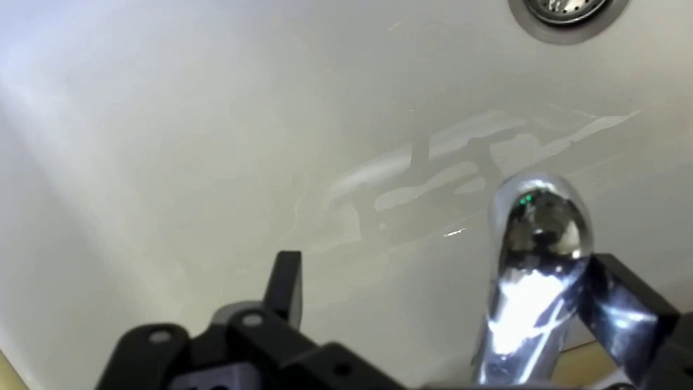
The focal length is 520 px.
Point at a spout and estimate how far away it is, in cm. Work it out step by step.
Pixel: (541, 254)
Opposite edges: (492, 276), (580, 287)
Apparent size = √((580 - 492)² + (287 - 276)²) = 89 px
Actual size ≈ 2.4 cm
Depth = focal length × actual size / apparent size = 520 × 2.4 / 89 = 14.0 cm
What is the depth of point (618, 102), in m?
0.48
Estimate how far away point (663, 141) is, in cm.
48.7
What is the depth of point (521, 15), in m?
0.48
